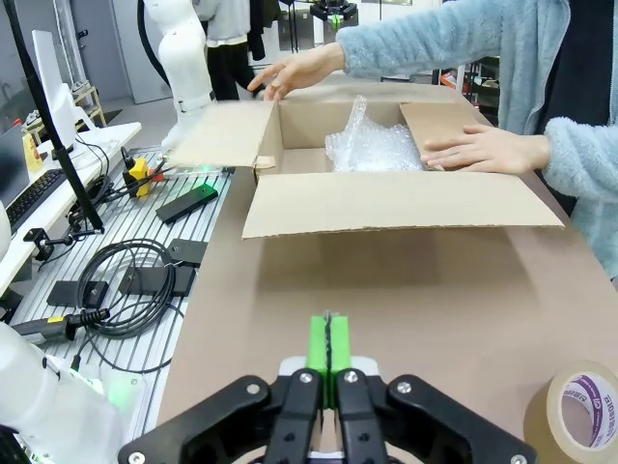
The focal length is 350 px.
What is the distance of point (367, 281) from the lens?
41.4 cm

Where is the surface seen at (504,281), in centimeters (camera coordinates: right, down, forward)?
(25.3, 5.4, 39.5)

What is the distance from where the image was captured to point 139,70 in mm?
3544

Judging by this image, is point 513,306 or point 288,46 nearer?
point 513,306

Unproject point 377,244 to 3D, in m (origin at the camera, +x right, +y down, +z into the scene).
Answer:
(0.093, 0.006, 0.463)

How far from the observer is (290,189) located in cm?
38.9

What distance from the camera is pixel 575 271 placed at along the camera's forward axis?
393mm

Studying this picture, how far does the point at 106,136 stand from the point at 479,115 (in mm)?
1204

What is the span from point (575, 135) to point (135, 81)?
179.77 inches

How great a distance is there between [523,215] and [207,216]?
25.82 inches

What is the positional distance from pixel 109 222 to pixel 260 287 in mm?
591

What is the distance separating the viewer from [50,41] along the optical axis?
34.11 inches

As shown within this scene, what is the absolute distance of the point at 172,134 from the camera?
0.90m

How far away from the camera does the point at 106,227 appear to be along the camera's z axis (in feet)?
2.52

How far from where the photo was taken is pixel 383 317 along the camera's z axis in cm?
37.3

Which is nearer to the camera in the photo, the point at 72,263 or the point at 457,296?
the point at 457,296

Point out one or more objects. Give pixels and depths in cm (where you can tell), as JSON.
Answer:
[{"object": "tape roll", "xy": [577, 416], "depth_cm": 24.8}, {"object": "slatted bench", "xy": [210, 221]}]

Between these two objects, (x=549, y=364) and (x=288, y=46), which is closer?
(x=549, y=364)
